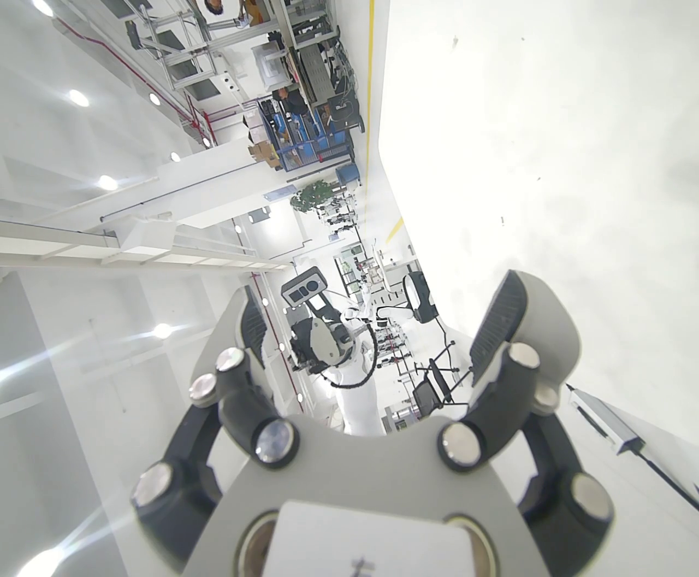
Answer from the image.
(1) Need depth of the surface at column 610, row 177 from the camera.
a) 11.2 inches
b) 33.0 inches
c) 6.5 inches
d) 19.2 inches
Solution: c) 6.5 inches
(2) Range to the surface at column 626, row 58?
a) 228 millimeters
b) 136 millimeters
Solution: b) 136 millimeters
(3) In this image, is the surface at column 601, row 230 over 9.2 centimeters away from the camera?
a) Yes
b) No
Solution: a) Yes
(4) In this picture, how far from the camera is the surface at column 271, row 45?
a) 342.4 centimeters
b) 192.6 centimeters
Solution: a) 342.4 centimeters
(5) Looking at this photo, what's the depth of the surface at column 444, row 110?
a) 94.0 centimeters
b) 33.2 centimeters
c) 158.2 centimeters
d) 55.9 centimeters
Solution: b) 33.2 centimeters
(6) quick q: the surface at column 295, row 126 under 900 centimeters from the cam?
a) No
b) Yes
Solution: b) Yes
